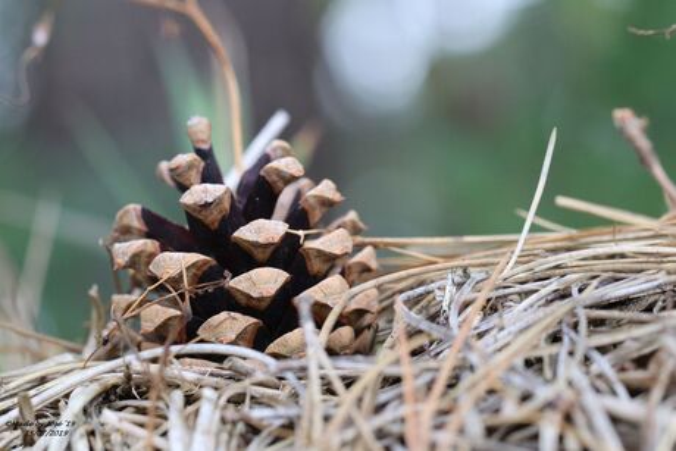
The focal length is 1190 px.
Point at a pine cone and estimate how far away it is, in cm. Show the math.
Position in the image: (243, 256)
Edge pixels: (110, 238), (372, 273)
Span in the image = sqrt((372 - 110)**2 + (273 - 238)**2) = 264 px
True span ~ 5.0 cm
Depth = focal length * true span / span in the image = 1190 * 5.0 / 264 = 22.5 cm
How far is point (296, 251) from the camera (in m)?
0.230
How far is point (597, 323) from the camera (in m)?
0.201
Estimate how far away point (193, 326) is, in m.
0.224
